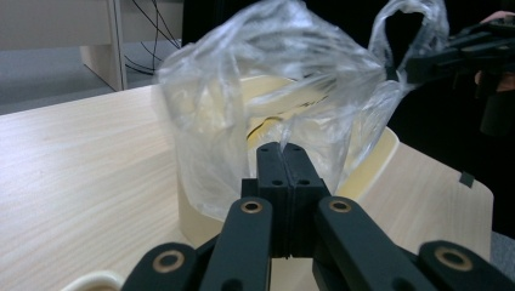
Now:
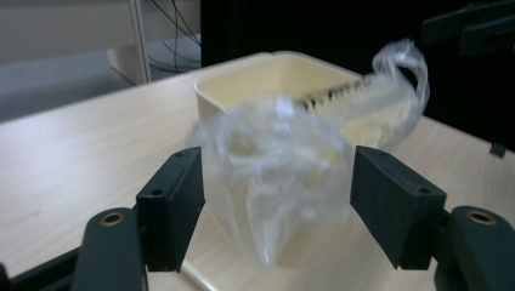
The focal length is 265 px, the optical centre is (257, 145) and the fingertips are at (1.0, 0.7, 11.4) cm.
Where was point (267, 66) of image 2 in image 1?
[257, 81]
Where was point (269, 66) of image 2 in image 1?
[258, 81]
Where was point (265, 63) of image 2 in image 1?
[256, 79]
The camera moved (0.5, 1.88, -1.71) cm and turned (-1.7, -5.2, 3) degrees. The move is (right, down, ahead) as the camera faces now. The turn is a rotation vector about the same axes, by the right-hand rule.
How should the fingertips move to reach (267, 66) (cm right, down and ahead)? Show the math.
Same point in image 1: (257, 81)
Lens distortion: small, but the parallax is too slight for a reliable depth
Depth by eye ≈ 31.1 cm
Right of the camera = (x - centre x) × depth / focal length = (267 - 257) × 31.1 / 265 = 1.2 cm
Down from the camera = (y - centre y) × depth / focal length = (66 - 145) × 31.1 / 265 = -9.3 cm
Offset = (right, down, depth) - fingertips = (1.2, -9.3, 31.1) - (1.0, 0.7, 11.4) = (0.2, -10.0, 19.7) cm
Between the fingers? no
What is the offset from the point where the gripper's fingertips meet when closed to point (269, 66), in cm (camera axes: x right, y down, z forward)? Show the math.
Same point in image 1: (258, 81)
Lens distortion: small, but the parallax is too slight for a reliable depth
Depth by eye ≈ 31.1 cm
Right of the camera = (x - centre x) × depth / focal length = (269 - 257) × 31.1 / 265 = 1.4 cm
Down from the camera = (y - centre y) × depth / focal length = (66 - 145) × 31.1 / 265 = -9.3 cm
Offset = (right, down, depth) - fingertips = (1.4, -9.3, 31.1) - (1.0, 0.7, 11.4) = (0.4, -10.0, 19.7) cm
Between the fingers? no
